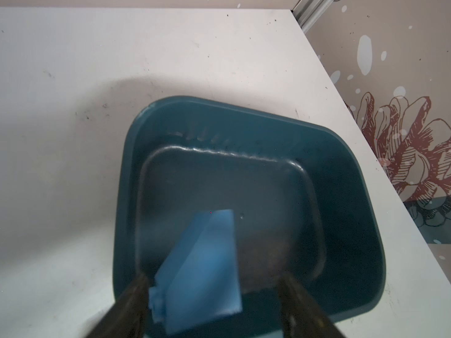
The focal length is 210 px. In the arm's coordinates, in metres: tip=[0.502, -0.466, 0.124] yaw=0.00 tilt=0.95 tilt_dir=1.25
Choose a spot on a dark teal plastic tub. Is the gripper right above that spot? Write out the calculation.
Dark teal plastic tub: at (350, 191)
Where the gripper would land: (163, 273)
Offset right in the picture: about 0.193 m
Offset up in the picture: about 0.074 m
Picture right, in the arm's axes = (cos(yaw), sin(yaw)) = (cos(0.00), sin(0.00)) = (1.000, 0.000)
Picture up, in the arm's axes = (-sin(yaw), cos(yaw)) = (0.000, 1.000)
Move = offset right * picture right + offset up * picture up = 0.193 * (1.000, 0.000) + 0.074 * (0.000, 1.000) = (0.193, 0.074) m
Goal = tip + move = (0.502, -0.466) + (0.193, 0.074) = (0.695, -0.392) m
Length of the move = sqrt(0.193^2 + 0.074^2) = 0.207 m
Lined up (within 0.02 m)? 0.207 >= 0.02, so no
